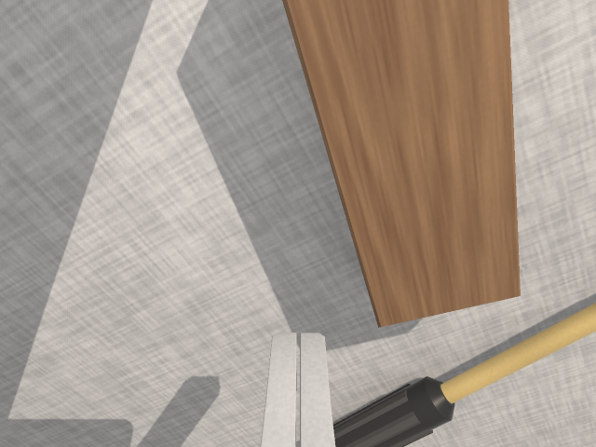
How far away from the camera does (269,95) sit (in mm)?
90

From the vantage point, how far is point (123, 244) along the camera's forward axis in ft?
0.36

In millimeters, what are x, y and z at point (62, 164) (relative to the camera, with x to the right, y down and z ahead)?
(-55, -14, 98)

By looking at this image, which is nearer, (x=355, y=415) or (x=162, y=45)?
(x=162, y=45)

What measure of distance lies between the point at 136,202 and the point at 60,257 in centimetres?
2.9

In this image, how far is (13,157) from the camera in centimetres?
9.7

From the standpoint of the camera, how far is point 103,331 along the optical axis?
127 mm

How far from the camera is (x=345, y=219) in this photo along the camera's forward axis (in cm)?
10.6

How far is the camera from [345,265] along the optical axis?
114 millimetres

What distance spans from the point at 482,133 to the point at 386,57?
0.02 m

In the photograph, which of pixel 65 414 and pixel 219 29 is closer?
pixel 219 29

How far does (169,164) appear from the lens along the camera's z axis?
0.322ft

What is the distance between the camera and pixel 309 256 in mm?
112

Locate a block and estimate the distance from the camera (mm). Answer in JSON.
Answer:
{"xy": [418, 144], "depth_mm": 76}

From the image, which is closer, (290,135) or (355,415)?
(290,135)

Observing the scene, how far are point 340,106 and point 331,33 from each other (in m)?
0.01

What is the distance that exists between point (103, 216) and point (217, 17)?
5.6 centimetres

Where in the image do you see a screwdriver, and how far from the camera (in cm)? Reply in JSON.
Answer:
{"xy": [437, 399], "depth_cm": 12.7}

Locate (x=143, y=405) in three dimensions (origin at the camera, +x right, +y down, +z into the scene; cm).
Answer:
(-5.3, 6.3, 14.6)
